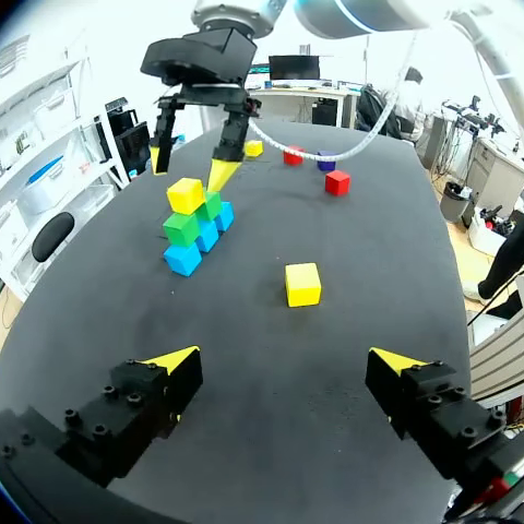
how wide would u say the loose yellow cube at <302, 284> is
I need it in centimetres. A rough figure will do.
3 centimetres.
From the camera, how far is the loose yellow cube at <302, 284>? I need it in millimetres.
210 millimetres.
